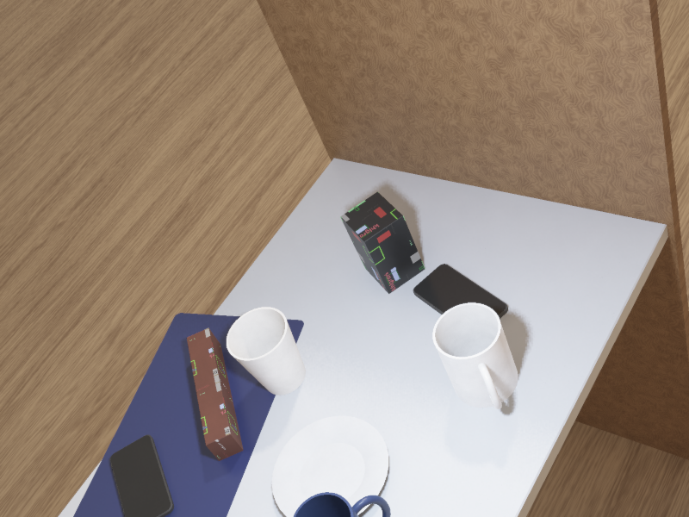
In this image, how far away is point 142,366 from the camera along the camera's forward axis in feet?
7.942

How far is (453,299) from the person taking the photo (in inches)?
51.72

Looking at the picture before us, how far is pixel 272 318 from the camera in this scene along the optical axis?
1.293 metres

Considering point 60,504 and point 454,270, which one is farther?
point 60,504

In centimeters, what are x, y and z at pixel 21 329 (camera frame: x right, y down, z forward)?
(-95.0, 20.9, 268.6)

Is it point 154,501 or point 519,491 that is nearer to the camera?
point 519,491

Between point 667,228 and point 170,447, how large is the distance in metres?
0.775

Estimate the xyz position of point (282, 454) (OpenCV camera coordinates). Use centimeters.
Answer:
(-8.3, 26.3, 122.7)

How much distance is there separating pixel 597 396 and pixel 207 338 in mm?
815

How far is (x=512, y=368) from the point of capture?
1.175 metres

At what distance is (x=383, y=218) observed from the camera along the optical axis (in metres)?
1.307

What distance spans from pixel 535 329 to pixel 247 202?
1.606 meters

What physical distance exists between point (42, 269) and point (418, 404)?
1.930 metres

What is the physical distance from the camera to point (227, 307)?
1.468 meters

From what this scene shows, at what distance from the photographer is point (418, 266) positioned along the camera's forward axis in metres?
1.370

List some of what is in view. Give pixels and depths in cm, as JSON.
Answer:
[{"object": "plate", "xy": [330, 463], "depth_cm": 120.5}, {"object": "cup", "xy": [260, 339], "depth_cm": 131.9}, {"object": "box", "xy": [214, 395], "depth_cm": 129.2}, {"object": "phone", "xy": [455, 291], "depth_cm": 132.2}]

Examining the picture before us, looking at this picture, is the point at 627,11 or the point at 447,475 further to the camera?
the point at 447,475

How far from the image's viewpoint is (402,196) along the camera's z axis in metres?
1.504
